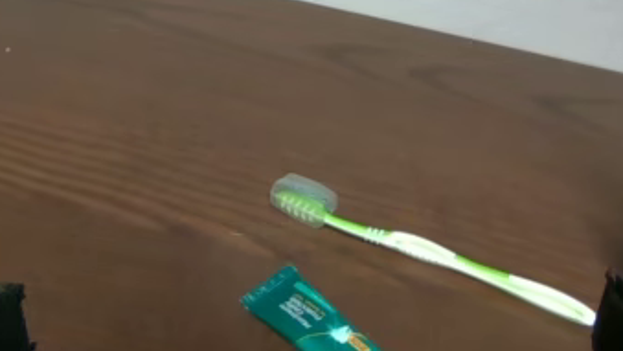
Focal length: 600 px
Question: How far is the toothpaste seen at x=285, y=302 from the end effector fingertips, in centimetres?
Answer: My estimate: 20.6 centimetres.

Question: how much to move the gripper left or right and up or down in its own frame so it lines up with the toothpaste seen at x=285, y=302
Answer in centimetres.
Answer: The gripper should go 0.6 centimetres left and 14.5 centimetres down.

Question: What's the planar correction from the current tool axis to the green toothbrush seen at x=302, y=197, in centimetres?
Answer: Shift 0.2 centimetres right and 13.7 centimetres down.

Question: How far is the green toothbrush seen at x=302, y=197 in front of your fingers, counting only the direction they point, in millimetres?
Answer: 222 millimetres or so.

